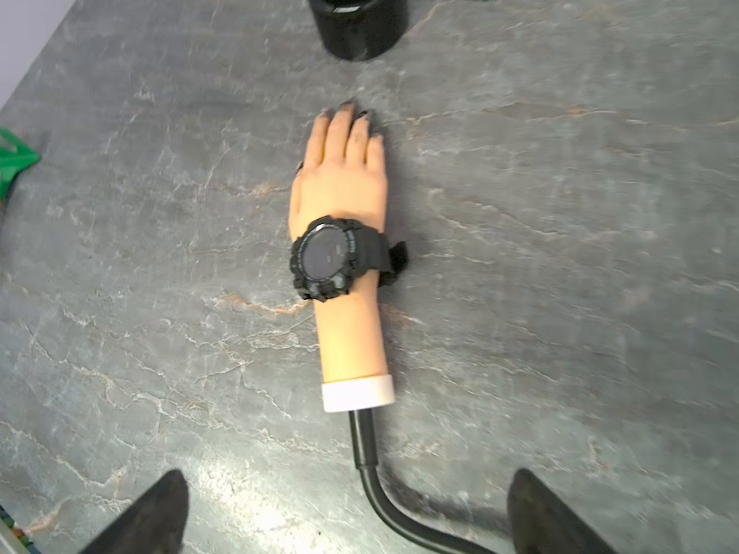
Ignoring sideways offset, the black gooseneck stalk is ahead of the fingertips along the gripper's pointing direction by 3 inches.
The fingertips would draw even with the watch after a forward move of 6 inches.
The planar move that aligns the end effector with the black gooseneck stalk is 1 inch right and 5 inches down.
The lateral correction needed for the watch is to the left.
